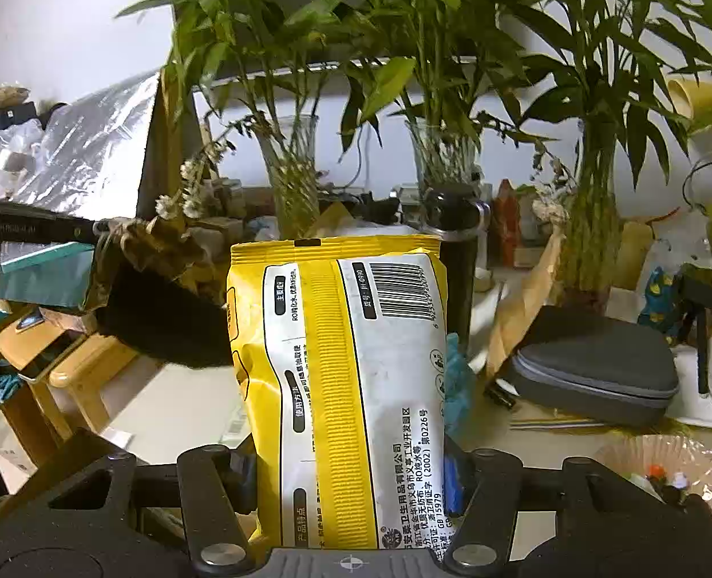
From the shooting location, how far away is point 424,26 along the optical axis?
456 mm

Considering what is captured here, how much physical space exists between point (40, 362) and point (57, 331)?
0.113m

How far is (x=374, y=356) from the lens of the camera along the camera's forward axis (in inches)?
4.52

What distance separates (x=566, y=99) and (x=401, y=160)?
0.721m

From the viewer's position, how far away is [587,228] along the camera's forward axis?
0.553 metres

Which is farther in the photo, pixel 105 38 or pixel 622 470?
pixel 105 38

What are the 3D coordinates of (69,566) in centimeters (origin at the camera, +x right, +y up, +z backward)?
(-4.2, -3.9, -4.2)

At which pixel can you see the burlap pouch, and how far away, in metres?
(157, 238), 0.271 metres

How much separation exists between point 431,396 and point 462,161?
1.647ft

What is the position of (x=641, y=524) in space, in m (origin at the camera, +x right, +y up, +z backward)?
(0.051, -0.040, -0.055)

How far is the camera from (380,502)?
94 millimetres

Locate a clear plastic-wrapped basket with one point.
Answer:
[666, 464]

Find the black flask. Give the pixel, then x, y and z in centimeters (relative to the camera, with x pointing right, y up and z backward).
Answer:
(457, 253), at (11.5, 4.1, -47.7)

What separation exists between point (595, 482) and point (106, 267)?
11.45 inches

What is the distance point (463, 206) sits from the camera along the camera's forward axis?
44.6 centimetres

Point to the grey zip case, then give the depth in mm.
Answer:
[594, 367], 423 mm

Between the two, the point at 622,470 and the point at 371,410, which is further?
the point at 622,470

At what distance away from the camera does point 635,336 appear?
1.515ft

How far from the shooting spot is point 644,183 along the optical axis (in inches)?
34.38

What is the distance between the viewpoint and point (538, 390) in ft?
1.476

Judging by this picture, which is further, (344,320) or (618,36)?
(618,36)
